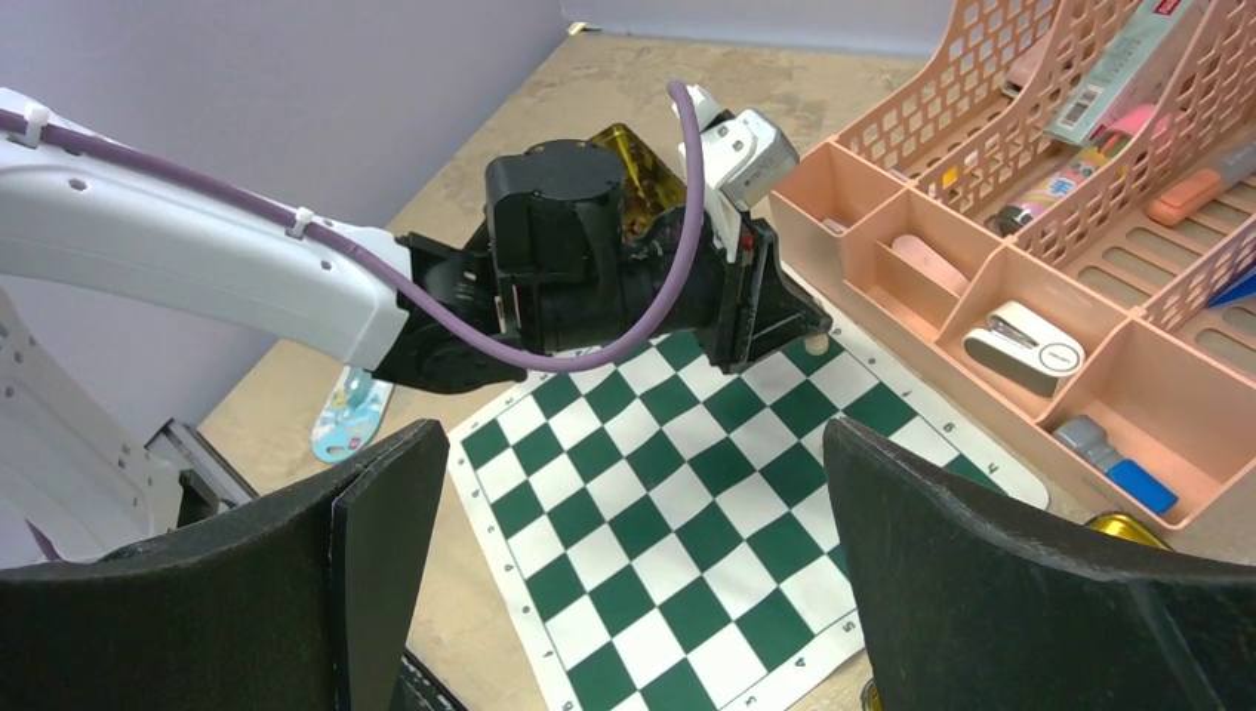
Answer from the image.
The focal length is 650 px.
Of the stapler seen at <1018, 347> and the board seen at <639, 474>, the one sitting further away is the board.
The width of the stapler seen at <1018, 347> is 6 centimeters.
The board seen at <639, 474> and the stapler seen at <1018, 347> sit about 27 centimeters from each other.
